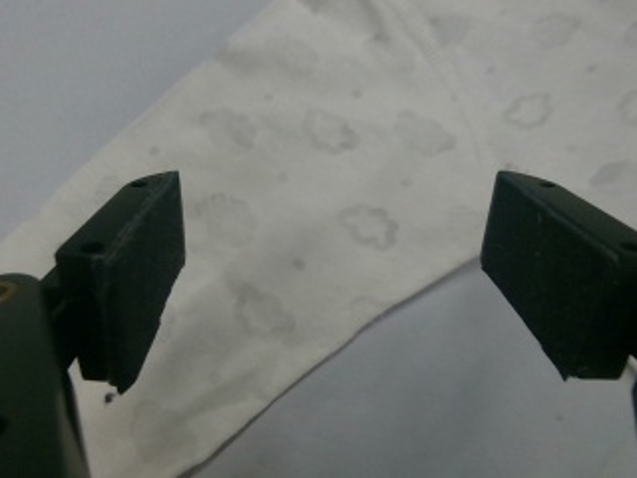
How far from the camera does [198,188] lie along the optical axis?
0.464 ft

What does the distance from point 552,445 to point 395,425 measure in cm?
4.5

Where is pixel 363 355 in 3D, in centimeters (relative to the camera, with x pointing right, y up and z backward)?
(1.3, -3.5, -12.9)

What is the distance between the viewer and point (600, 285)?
0.07m

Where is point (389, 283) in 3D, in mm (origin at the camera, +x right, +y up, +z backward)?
(22, -14, -136)

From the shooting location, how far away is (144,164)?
0.14 metres

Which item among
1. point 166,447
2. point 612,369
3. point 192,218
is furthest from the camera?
point 192,218

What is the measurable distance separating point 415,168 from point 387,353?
62mm

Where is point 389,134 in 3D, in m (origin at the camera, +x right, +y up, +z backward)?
(0.025, 0.037, -0.151)

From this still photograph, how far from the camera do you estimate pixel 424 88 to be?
0.15m

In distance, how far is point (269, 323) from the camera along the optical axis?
13.0 cm

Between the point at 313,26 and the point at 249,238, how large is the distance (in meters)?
0.09

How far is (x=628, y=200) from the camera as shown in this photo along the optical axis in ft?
0.47

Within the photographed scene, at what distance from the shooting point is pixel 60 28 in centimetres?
15.8

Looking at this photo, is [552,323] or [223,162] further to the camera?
[223,162]

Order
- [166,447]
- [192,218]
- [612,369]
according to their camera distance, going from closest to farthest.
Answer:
1. [612,369]
2. [166,447]
3. [192,218]

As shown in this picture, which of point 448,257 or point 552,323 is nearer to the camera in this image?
point 552,323

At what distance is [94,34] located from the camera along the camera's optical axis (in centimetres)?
15.7

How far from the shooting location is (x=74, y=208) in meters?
0.14

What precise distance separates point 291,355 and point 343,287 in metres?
0.03

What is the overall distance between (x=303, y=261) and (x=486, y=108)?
0.08 meters

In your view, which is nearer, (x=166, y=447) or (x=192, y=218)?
(x=166, y=447)

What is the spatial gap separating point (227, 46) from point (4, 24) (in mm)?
85
